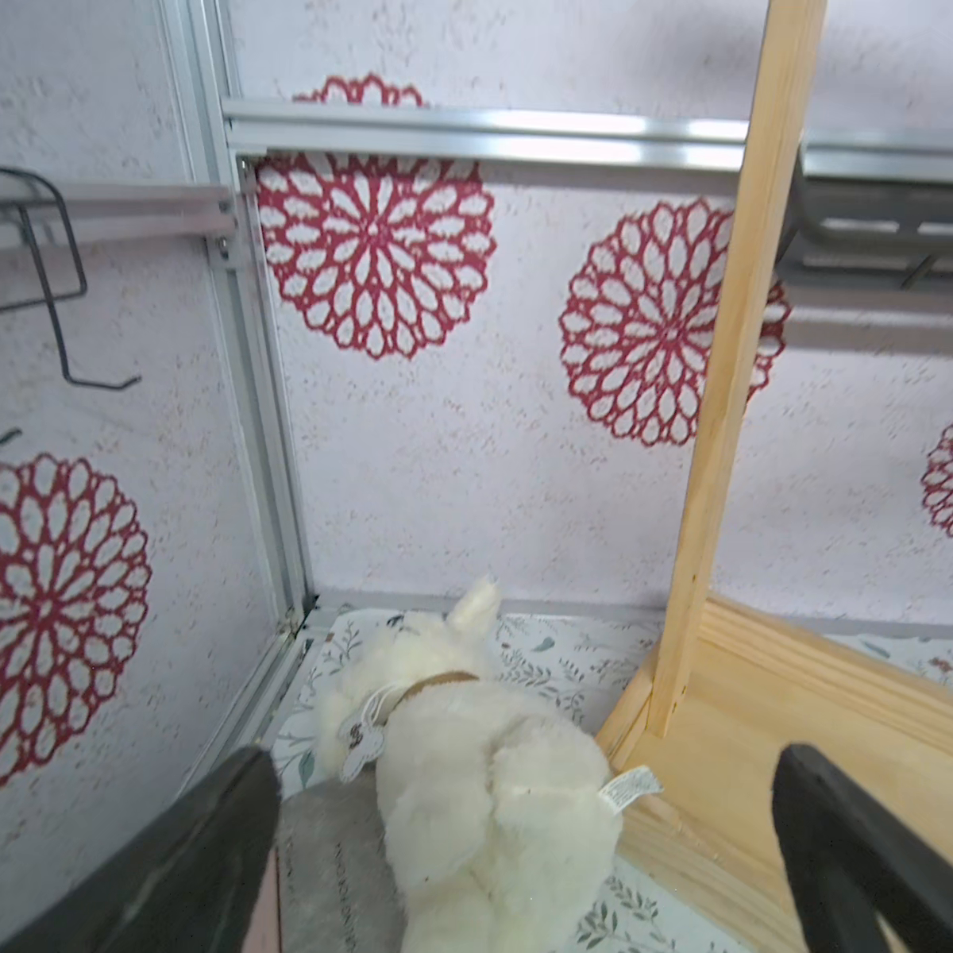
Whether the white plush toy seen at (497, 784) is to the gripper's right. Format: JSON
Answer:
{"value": false}
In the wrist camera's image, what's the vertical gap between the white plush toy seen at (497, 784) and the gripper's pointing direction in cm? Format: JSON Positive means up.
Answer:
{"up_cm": -17.1}
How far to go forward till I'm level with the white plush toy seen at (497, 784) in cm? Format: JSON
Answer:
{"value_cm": 11.6}
